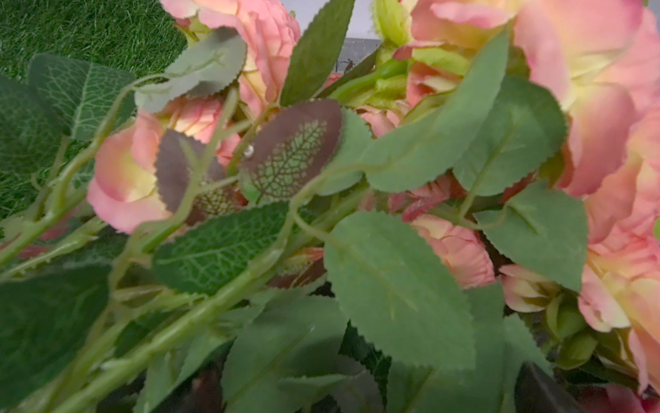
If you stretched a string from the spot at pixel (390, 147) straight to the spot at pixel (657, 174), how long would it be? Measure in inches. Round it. 4 in.
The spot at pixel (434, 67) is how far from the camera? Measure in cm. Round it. 9 cm.
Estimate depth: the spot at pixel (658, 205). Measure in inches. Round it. 4 in.
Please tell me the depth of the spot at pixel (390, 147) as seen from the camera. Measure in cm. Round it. 8 cm.
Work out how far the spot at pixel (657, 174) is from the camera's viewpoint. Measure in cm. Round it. 10 cm.
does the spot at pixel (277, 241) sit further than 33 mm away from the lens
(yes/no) Yes.
